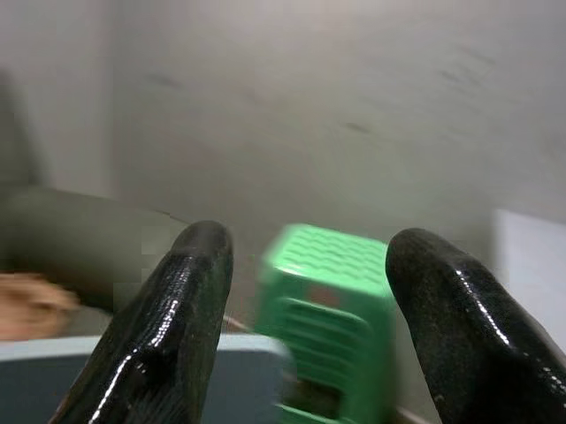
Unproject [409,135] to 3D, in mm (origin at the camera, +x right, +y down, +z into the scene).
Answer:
(292, -183, 861)

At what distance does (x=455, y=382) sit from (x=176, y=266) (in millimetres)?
57

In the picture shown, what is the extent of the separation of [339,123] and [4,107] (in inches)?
34.17

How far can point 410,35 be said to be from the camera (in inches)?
32.47

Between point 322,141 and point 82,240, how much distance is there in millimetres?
629

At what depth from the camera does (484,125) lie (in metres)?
0.810

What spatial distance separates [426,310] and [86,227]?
35.14 inches

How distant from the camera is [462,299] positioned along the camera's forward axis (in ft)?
0.218

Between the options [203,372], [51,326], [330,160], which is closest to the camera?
[203,372]

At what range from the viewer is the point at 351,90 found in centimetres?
89.7

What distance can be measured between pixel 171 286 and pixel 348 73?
916 mm

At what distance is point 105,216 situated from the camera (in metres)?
0.851

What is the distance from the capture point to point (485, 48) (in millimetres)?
791

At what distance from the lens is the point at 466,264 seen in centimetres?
7.3

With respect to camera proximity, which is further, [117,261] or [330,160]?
[330,160]

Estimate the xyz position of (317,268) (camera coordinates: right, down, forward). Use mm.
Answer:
(60, 114, 724)

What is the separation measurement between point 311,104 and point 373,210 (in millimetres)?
324

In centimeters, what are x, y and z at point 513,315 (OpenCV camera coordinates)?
(3.9, 1.8, 6.1)

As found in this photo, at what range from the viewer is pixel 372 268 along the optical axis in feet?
2.449

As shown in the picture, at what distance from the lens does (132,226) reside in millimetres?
833

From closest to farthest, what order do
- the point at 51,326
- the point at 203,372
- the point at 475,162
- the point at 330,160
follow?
1. the point at 203,372
2. the point at 51,326
3. the point at 475,162
4. the point at 330,160

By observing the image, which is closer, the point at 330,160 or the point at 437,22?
the point at 437,22

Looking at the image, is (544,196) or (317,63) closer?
(544,196)
